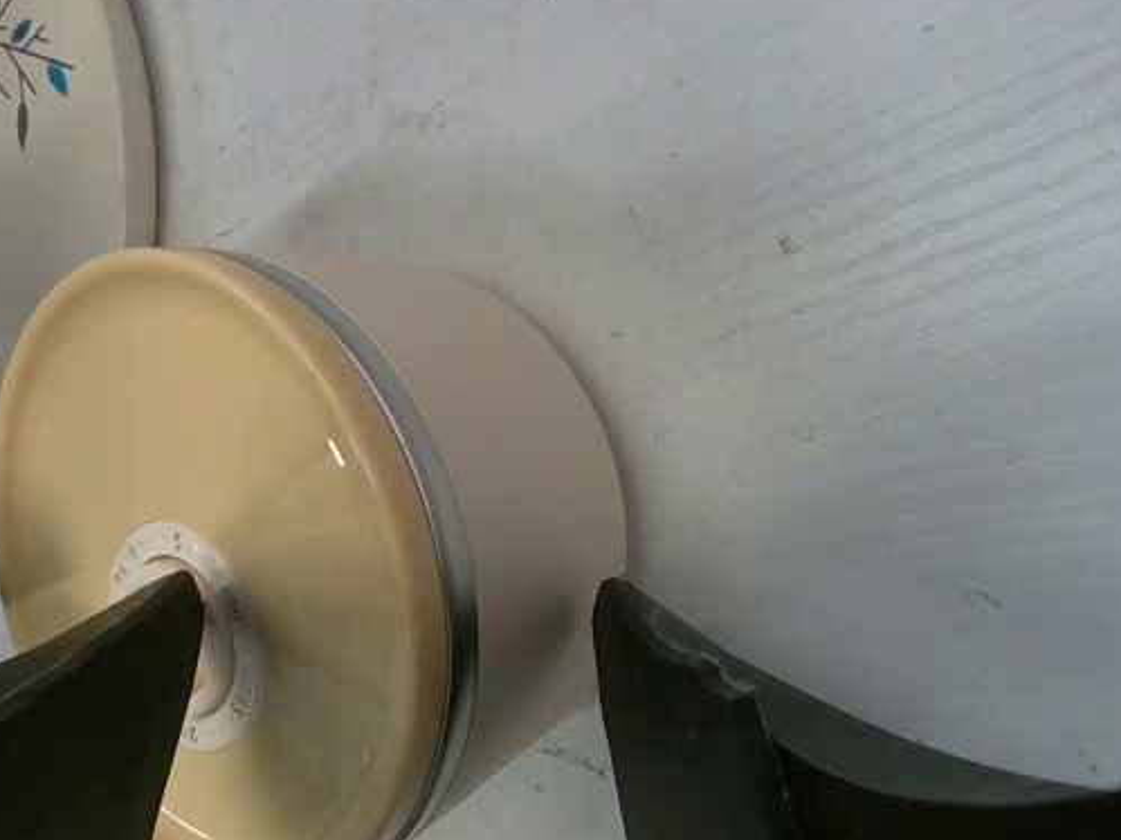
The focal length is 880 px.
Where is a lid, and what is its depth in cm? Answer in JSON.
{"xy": [189, 425], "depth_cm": 14.5}
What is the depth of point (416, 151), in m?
0.19
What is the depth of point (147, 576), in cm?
15.9
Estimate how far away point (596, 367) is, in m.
0.17
